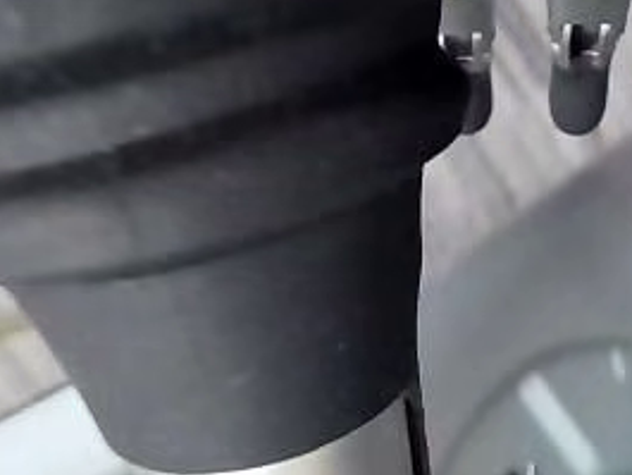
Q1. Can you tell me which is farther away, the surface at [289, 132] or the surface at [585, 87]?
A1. The surface at [585, 87].

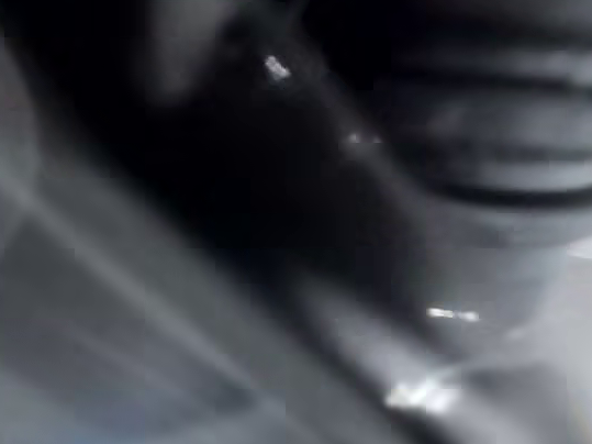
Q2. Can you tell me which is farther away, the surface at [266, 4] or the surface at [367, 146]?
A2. The surface at [367, 146].

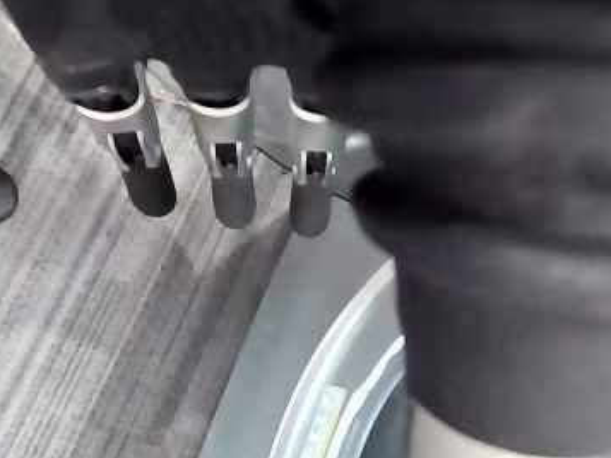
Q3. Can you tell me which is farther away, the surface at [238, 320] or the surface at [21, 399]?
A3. The surface at [238, 320].

